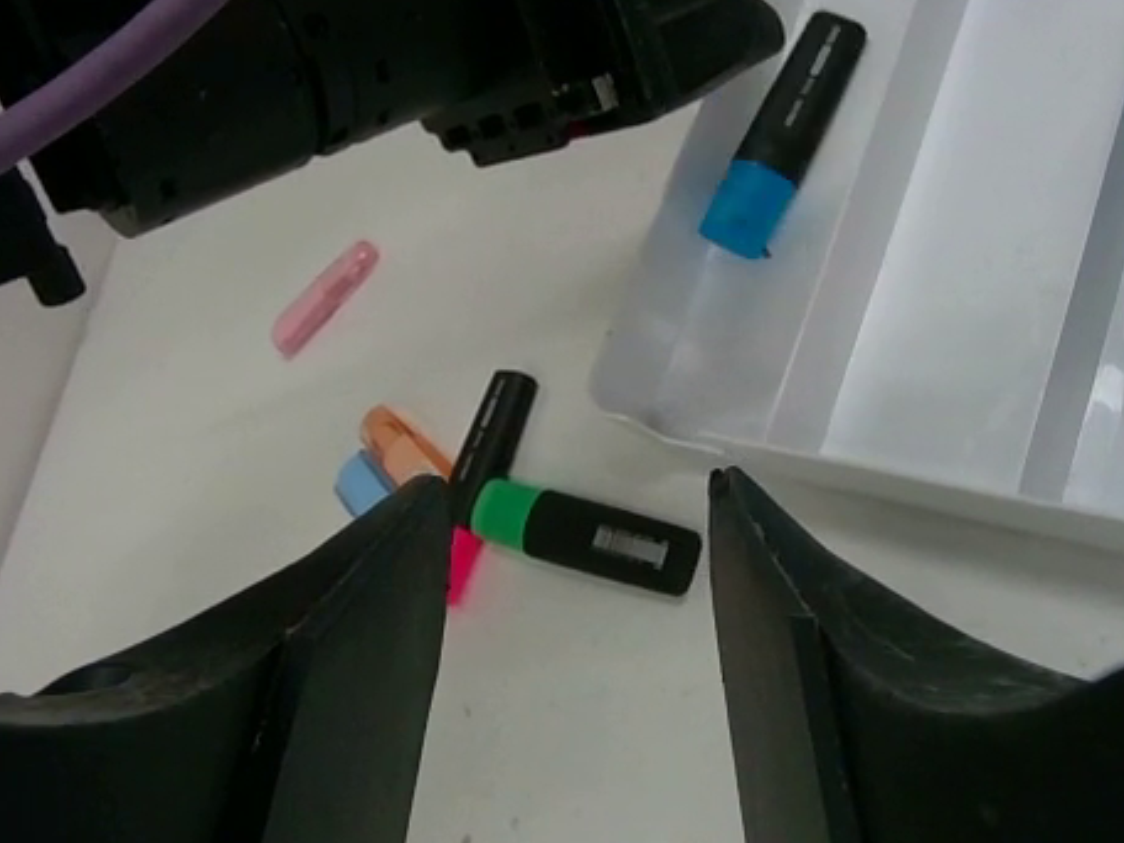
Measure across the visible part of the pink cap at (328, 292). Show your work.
Real size ≈ 8.6 cm
Edge pixels: (275, 346), (377, 245)
Apparent size = √((377 − 275)² + (346 − 245)²) = 144 px
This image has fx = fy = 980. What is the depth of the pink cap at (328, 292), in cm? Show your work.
Depth = focal length × real size / apparent size = 980 × 8.6 / 144 = 58.5 cm
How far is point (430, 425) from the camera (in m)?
0.469
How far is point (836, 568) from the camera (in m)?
0.101
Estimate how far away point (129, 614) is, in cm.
57.8
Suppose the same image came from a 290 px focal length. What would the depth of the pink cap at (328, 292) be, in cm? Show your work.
Depth = focal length × real size / apparent size = 290 × 8.6 / 144 = 17.3 cm
